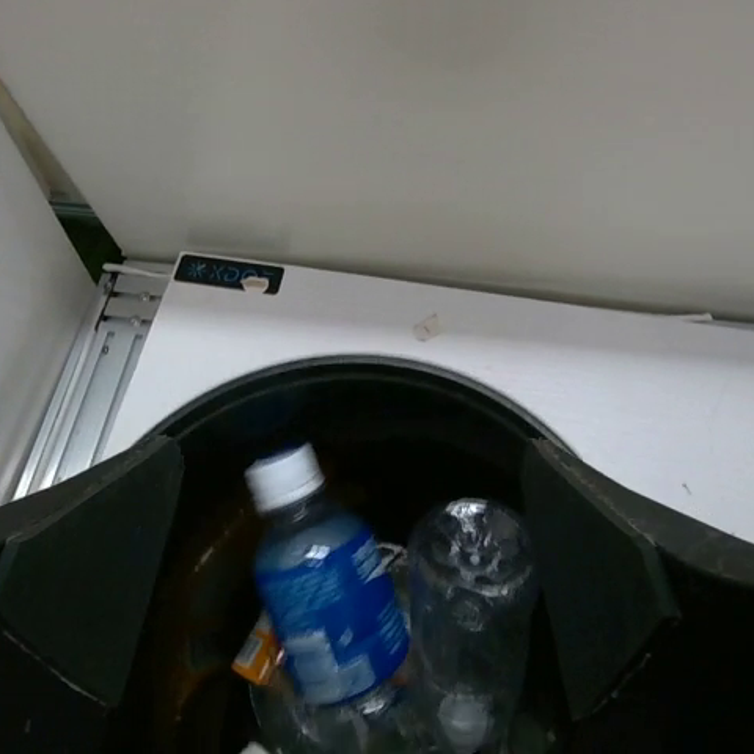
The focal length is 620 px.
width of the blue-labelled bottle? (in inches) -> 2 in
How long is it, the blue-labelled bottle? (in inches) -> 4 in
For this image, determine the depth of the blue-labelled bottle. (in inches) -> 10 in
